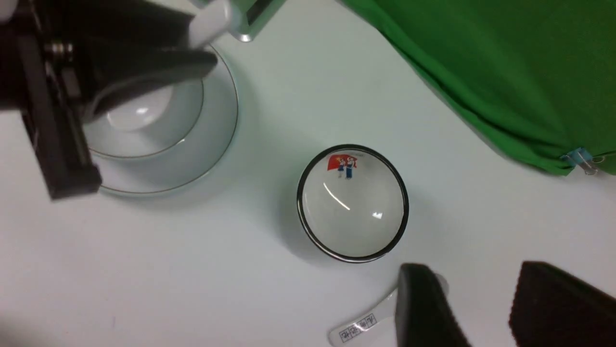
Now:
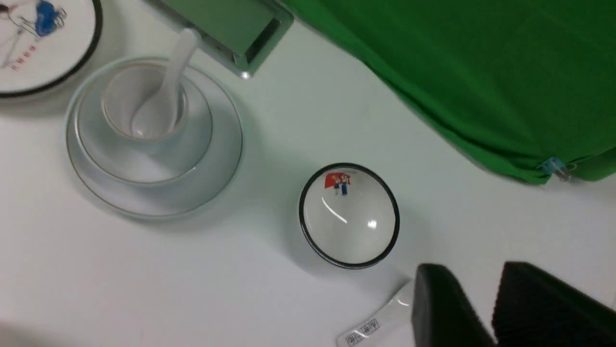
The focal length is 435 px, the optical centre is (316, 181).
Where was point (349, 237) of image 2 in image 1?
[351, 227]
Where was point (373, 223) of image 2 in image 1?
[379, 213]
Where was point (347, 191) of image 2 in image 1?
[352, 174]
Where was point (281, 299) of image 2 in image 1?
[273, 289]
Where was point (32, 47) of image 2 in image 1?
out of view
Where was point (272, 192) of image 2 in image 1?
[268, 171]
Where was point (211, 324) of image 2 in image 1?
[195, 314]
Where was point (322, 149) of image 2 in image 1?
[326, 126]
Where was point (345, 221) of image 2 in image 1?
[348, 208]
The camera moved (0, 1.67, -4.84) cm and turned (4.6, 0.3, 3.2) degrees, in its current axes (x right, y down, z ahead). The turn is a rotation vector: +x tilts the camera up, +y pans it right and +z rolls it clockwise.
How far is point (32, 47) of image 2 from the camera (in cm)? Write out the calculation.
Match in image 1: out of view, so can't triangulate
Depth by eye ≈ 46.5 cm
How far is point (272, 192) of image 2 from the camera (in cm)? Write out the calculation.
Match in image 1: (268, 171)
Lens distortion: small
With the camera's turn undone = (268, 171) rotated by (-4.6, -0.3, -3.2) degrees = (266, 209)
Shift in y = 209 − 192 = 17 px
Pixels from centre = 209 − 181 = 28 px
Depth = (focal length × move down − pixels from centre × move ahead) ÷ shift = (435 × 1.67 − 28 × (-4.84)) ÷ 17 = (726.45 − (-135.52)) ÷ 17 = 861.97 ÷ 17 = 50.7 cm
